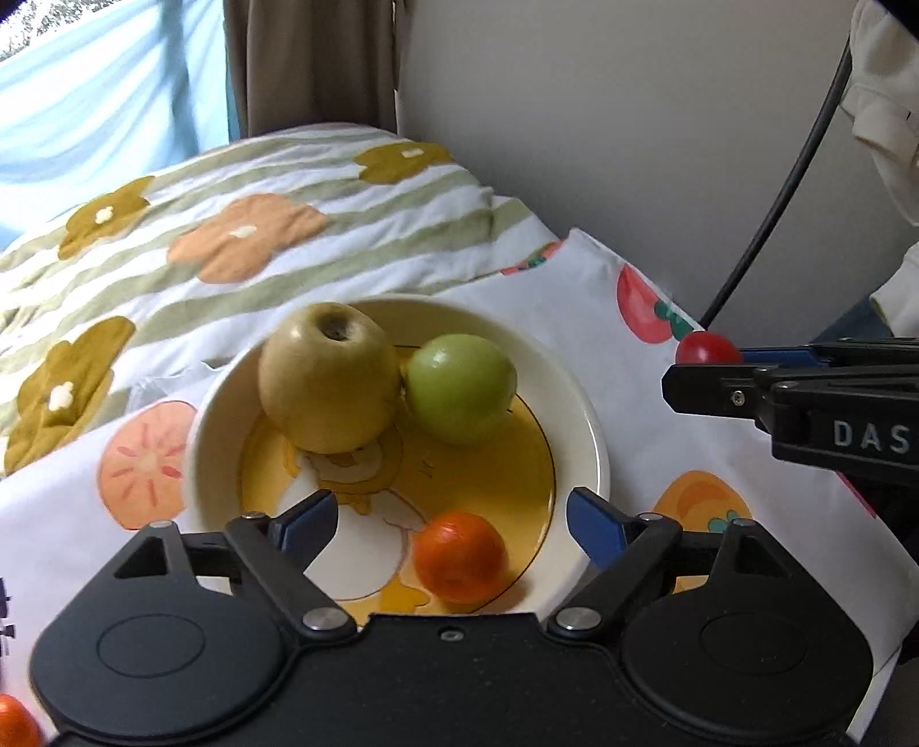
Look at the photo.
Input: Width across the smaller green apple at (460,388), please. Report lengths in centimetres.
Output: Side to side, the width of the smaller green apple at (460,388) is about 5.3 cm.
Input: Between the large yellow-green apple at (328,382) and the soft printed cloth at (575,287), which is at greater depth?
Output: Of the large yellow-green apple at (328,382) and the soft printed cloth at (575,287), the camera is farther from the soft printed cloth.
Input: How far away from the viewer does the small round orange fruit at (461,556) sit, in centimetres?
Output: From the viewpoint of this photo, the small round orange fruit at (461,556) is 14.9 cm away.
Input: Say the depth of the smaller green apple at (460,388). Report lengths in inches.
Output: Measured from the camera, the smaller green apple at (460,388) is 7.6 in away.
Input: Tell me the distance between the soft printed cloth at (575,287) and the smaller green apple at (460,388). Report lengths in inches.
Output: The straight-line distance between the soft printed cloth at (575,287) and the smaller green apple at (460,388) is 6.9 in.
